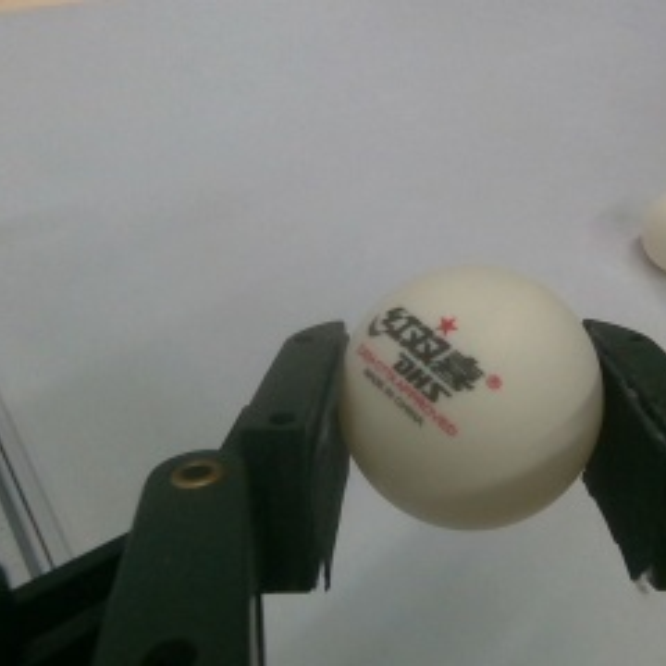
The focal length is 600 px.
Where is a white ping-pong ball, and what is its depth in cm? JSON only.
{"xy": [473, 370], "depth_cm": 7.0}
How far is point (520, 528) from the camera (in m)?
0.20
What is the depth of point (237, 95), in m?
0.28
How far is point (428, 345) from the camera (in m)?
0.07
